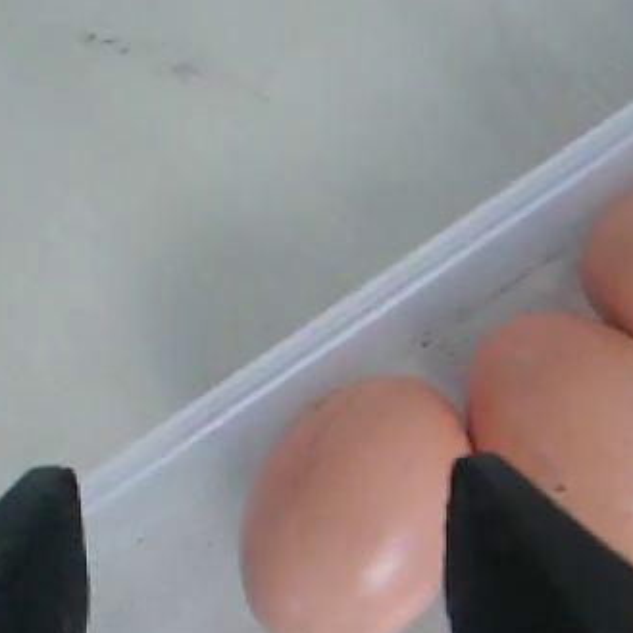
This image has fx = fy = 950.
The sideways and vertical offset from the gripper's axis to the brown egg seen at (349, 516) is 1.8cm right and 3.3cm down.
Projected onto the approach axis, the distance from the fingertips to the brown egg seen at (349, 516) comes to 5.0cm.
